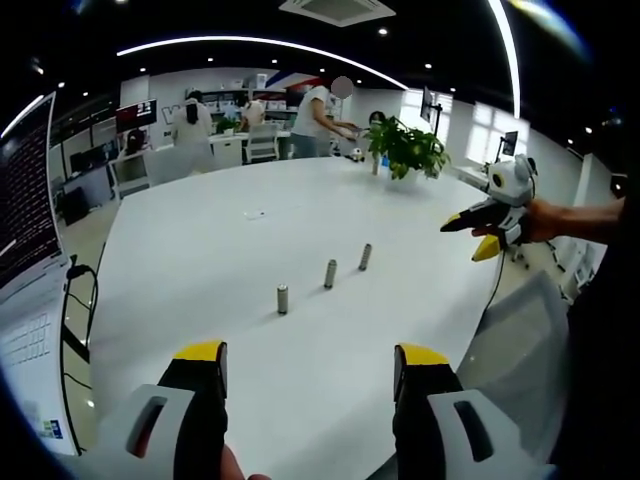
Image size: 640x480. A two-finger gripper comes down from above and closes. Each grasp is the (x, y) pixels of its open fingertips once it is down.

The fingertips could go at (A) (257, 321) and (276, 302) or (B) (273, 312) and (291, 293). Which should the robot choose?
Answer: B

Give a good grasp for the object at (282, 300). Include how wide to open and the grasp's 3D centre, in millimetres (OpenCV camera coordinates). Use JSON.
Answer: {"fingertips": [[270, 302], [295, 301]], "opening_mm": 36, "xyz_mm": [-47, 76, 297]}

